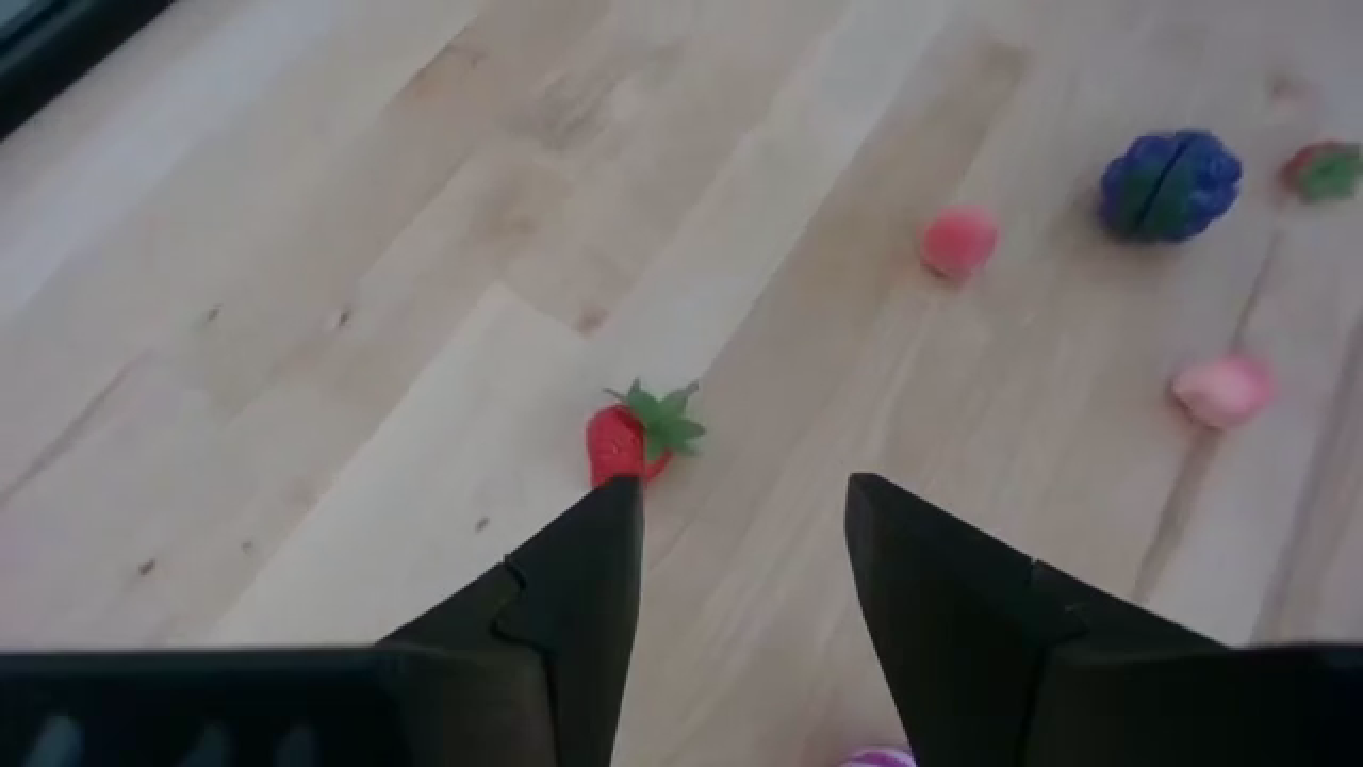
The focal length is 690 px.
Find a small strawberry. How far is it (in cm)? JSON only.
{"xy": [642, 429], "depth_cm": 24.3}
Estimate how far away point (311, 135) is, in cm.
29.9
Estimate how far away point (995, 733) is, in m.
0.065
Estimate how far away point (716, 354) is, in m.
0.284
